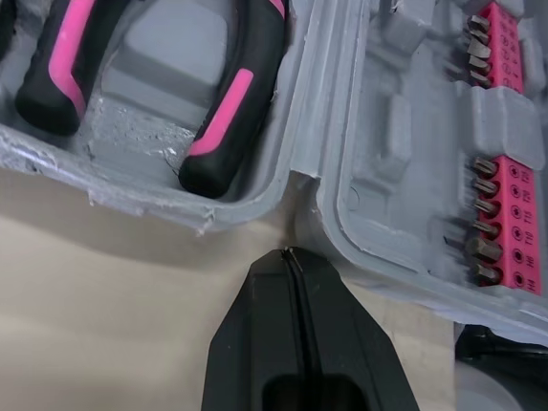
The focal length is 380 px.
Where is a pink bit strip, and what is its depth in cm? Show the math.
Position in the image: (512, 190)
Edges: (472, 225), (538, 225)
Size in the image = 538 - 472 = 66 px
Real size ~ 2.2 cm
Distance from the camera = focal length * real size / size in the image = 380 * 2.2 / 66 = 12.7 cm
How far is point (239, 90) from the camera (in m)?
0.094
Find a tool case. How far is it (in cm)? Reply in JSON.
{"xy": [335, 143], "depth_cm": 9.6}
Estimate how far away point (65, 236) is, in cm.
8.2
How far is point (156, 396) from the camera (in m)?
0.082
